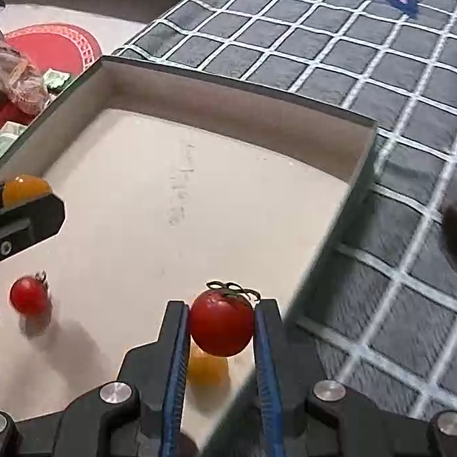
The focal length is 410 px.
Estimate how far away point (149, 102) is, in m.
0.285
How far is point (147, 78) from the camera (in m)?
0.276
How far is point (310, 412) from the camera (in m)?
0.072
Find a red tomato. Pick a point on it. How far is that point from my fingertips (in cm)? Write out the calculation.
Where the fingertips would meet: pixel (222, 324), depth ≈ 12.9 cm
Red tomato: pixel (219, 316), depth ≈ 10.9 cm
Ahead = object depth - fingertip depth = 10.9 - 12.9 = -2.0 cm
Right of the fingertips ≈ -0.1 cm
Down from the fingertips ≈ -0.8 cm
Total distance = √(ahead² + right² + down²) = √((-2.0)² + (-0.1)² + (-0.8)²) = 2.2 cm
